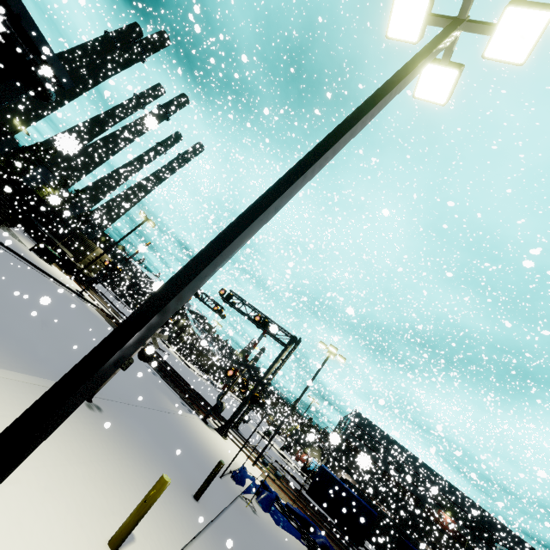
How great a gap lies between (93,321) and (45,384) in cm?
1509

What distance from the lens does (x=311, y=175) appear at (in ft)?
10.1

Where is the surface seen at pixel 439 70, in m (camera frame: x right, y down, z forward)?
(3.14, -3.89, 5.24)

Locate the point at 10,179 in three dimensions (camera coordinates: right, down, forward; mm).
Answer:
(-36846, -13360, 38344)

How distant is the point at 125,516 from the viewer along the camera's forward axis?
534 cm

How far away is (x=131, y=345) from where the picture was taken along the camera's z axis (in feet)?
7.00

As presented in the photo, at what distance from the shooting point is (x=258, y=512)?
39.4ft

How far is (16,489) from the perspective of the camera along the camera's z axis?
4.07m

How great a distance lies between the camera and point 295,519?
47.3 ft

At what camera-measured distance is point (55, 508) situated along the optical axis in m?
4.29

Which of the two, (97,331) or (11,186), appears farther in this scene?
(11,186)

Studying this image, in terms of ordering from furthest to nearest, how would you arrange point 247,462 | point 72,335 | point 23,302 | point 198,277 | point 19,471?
point 247,462 > point 72,335 > point 23,302 > point 19,471 > point 198,277

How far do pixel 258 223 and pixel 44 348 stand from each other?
440 inches

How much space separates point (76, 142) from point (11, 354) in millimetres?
9324

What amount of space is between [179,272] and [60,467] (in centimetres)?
551

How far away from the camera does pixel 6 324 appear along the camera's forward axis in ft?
29.9

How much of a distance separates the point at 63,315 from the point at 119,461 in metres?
11.9

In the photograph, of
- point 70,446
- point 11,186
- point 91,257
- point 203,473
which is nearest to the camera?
point 70,446

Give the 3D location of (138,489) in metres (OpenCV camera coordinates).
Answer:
(-3.18, 5.00, 6.41)

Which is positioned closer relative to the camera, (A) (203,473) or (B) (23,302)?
(A) (203,473)

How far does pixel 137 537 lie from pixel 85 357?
5.35 m

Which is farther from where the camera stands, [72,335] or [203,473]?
[72,335]

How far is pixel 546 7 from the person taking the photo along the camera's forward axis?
3.99m
